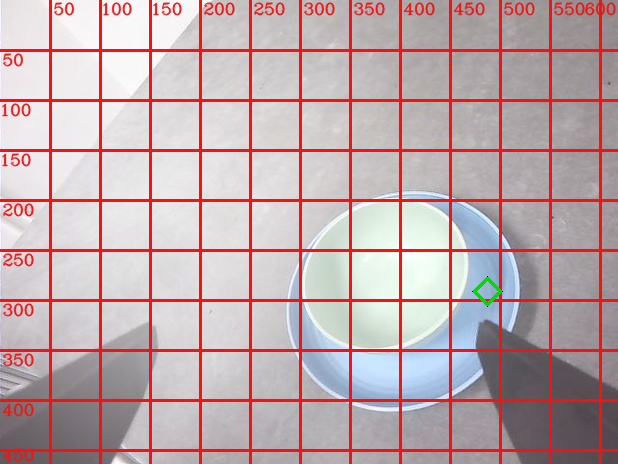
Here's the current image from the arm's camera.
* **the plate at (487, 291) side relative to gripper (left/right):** Right
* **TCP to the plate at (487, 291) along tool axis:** 21 cm
